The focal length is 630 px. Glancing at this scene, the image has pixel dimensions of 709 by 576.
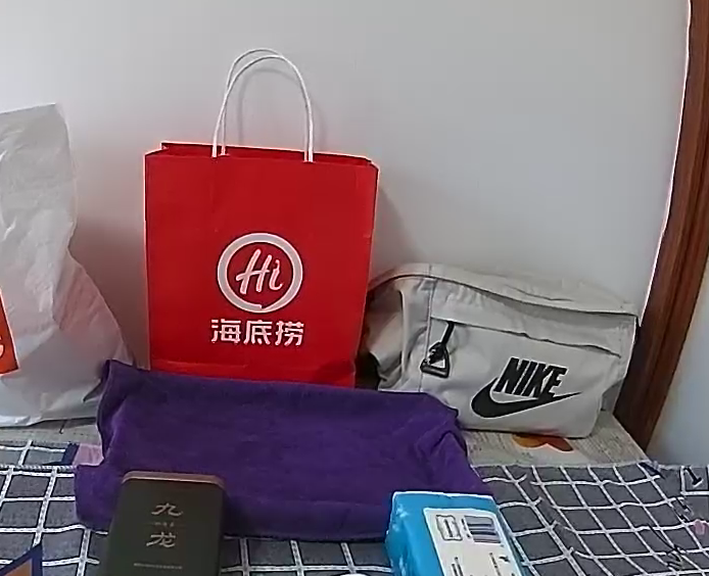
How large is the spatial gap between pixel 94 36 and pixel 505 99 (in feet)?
1.592

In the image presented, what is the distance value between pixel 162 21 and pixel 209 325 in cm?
35.2

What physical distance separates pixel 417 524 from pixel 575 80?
2.060 ft

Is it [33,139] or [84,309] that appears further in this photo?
[84,309]

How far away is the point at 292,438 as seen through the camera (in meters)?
0.624

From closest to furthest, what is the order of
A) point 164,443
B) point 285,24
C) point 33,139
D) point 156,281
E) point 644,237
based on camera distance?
point 33,139 < point 164,443 < point 156,281 < point 285,24 < point 644,237

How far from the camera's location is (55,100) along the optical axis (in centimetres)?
63.8

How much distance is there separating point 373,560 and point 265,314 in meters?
0.280

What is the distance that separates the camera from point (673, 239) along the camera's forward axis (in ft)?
2.827

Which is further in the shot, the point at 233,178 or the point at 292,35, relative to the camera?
the point at 292,35

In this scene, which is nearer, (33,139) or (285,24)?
(33,139)

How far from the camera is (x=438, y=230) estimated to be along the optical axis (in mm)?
803

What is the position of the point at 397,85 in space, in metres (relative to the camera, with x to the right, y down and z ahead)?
(0.062, -0.246, 0.734)

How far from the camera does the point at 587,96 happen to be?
79.5 cm

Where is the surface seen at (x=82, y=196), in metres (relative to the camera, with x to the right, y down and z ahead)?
(-0.302, -0.119, 0.678)

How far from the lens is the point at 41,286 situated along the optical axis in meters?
0.505

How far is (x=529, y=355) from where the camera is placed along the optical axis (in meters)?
0.711

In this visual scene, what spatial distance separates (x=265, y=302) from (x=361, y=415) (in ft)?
0.524

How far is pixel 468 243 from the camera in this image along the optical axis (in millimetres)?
817

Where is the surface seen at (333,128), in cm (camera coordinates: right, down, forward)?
(-1.6, -19.0, 73.1)

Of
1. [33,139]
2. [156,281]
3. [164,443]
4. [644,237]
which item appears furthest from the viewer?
[644,237]

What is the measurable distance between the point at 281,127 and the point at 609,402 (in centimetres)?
63.3

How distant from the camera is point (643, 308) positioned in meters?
0.918
